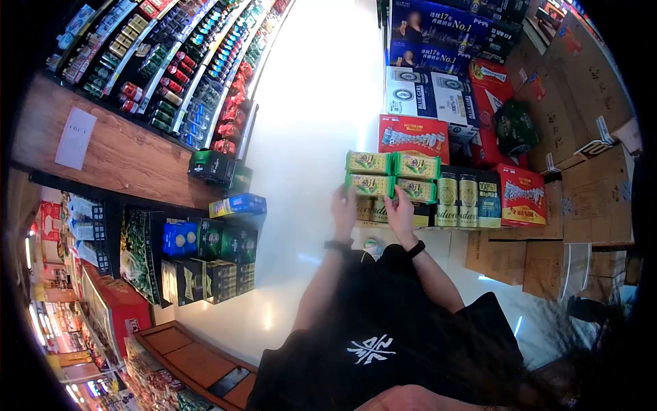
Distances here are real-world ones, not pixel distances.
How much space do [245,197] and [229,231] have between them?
0.278m

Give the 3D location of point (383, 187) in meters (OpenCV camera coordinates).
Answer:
(0.152, -0.049, 0.564)

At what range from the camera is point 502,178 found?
1.837 ft

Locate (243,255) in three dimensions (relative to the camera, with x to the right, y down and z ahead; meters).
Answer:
(-0.623, 0.362, 1.429)

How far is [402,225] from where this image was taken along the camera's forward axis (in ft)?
1.680

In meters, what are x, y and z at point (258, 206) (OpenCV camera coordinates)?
(-0.535, 0.008, 1.540)

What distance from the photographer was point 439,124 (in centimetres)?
69.7

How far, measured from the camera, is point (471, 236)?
3.872ft

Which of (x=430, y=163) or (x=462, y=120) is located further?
(x=462, y=120)

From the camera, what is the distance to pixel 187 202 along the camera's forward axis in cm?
133.3

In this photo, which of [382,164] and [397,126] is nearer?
[382,164]

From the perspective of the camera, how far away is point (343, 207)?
1.860ft

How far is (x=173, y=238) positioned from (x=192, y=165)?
600 millimetres

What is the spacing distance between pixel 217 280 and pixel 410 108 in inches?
55.33

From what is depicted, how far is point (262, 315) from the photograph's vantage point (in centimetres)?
149.0

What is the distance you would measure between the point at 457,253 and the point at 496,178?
36.70 inches

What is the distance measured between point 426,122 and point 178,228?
139.5cm

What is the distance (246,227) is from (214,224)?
9.46 inches

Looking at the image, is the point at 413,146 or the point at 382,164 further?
the point at 413,146

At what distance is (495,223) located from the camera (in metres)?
0.547

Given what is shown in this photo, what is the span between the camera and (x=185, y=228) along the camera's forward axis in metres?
1.083
